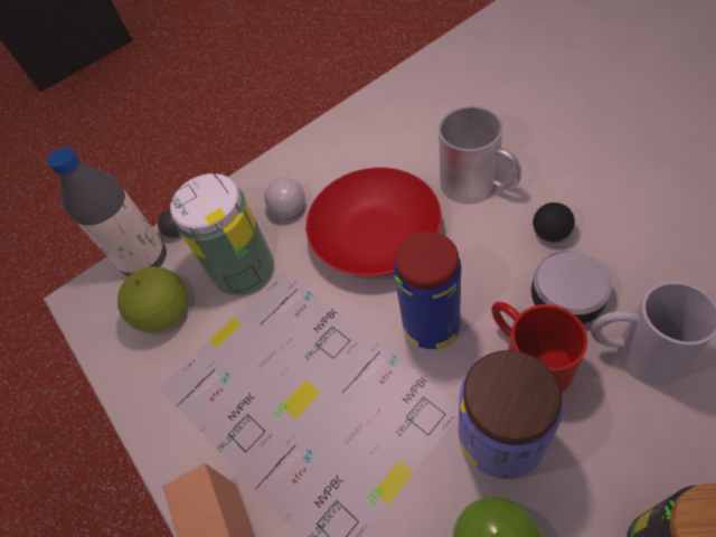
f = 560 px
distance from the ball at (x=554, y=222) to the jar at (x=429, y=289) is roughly 22.7 centimeters
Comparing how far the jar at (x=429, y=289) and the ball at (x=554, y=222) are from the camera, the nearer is the jar.
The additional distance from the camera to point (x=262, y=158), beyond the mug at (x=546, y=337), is 23.5 centimeters.
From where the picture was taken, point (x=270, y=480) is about 59.7 centimeters away.
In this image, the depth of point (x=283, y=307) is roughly 71.3 centimeters.
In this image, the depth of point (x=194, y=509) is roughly 50.0 centimeters.
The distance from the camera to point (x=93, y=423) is 163.5 centimeters.
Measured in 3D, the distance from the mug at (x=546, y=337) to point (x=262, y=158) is 49.8 centimeters.
